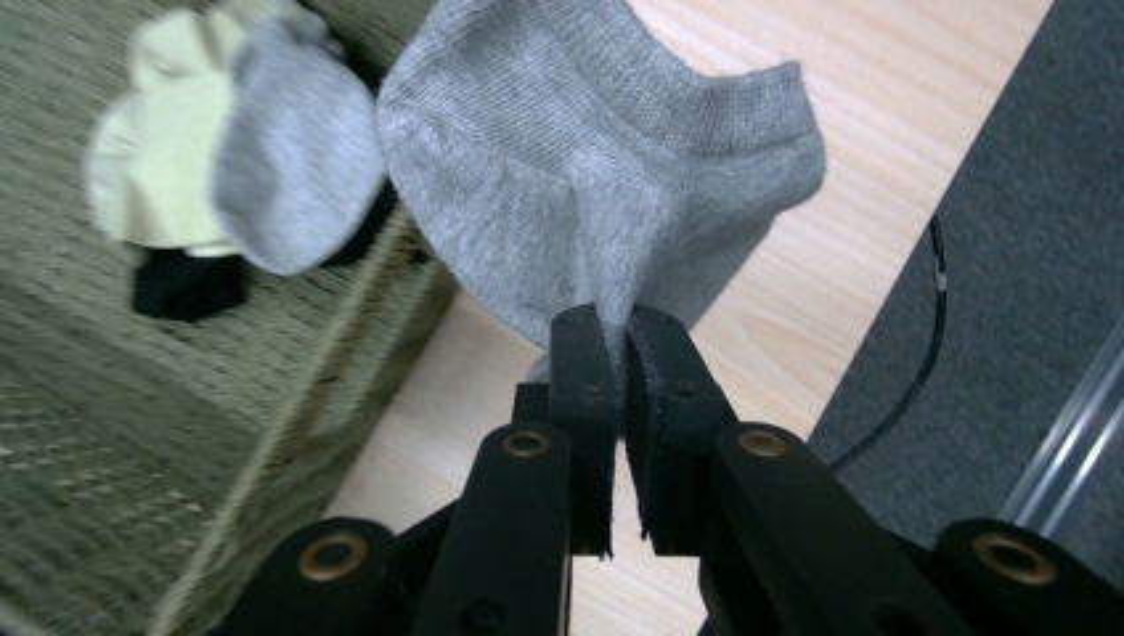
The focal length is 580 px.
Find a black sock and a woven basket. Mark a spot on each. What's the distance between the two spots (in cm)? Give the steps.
Black sock: pixel (186, 284), depth ~ 26.1 cm
Woven basket: pixel (160, 438), depth ~ 29.6 cm
Offset across the image ~ 8.6 cm
Depth offset = 29.6 - 26.1 = 3.5 cm
Total distance = sqrt(offset across the image**2 + depth offset**2) = sqrt(8.6**2 + 3.5**2) = 9.3 cm
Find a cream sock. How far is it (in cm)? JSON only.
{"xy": [160, 147], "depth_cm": 26.5}
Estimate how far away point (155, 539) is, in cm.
24.7
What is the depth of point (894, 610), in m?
0.05
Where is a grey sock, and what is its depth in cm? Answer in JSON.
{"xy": [597, 200], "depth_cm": 12.4}
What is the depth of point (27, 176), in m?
0.30
